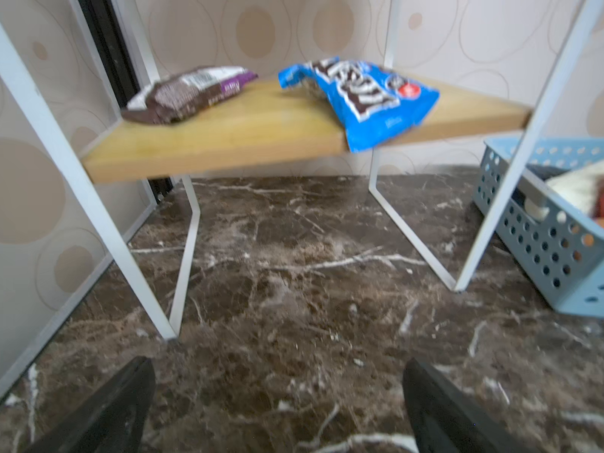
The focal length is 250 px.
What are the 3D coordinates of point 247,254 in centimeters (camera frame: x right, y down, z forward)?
(-7.0, 3.3, 31.5)

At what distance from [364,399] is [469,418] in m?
0.147

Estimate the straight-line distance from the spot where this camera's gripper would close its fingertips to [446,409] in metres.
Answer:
0.054

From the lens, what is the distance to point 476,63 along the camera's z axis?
0.401 m

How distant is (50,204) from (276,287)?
29.4 centimetres

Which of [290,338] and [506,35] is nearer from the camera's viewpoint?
[290,338]

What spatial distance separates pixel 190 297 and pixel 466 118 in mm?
278

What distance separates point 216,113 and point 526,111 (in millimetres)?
213

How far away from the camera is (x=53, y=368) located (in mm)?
204

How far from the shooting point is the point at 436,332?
0.240 meters

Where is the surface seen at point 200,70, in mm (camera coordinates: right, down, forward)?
(-91, -129, 215)

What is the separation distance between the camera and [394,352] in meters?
0.224

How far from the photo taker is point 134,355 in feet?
0.706

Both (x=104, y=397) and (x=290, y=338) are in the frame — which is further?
(x=290, y=338)

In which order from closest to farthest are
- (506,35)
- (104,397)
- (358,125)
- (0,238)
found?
(104,397)
(358,125)
(0,238)
(506,35)

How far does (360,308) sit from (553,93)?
0.653 ft

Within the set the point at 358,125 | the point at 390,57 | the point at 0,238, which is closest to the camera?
the point at 358,125

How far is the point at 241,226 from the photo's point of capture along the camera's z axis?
14.10 inches

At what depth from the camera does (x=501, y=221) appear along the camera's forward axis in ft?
1.088

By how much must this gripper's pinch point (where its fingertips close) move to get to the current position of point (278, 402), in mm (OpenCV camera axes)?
(-9, 75, 99)

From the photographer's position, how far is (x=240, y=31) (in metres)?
0.366

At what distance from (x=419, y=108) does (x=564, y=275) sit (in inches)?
8.22

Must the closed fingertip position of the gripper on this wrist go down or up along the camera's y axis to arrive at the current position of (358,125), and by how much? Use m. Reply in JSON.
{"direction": "up", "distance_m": 0.105}

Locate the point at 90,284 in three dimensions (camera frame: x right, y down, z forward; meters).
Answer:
(-0.269, 0.069, 0.294)

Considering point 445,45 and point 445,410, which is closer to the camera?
point 445,410

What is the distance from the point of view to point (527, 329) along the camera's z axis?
244 millimetres

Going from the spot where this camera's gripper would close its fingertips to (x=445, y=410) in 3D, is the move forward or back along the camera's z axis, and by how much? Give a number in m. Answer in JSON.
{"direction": "back", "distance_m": 0.017}
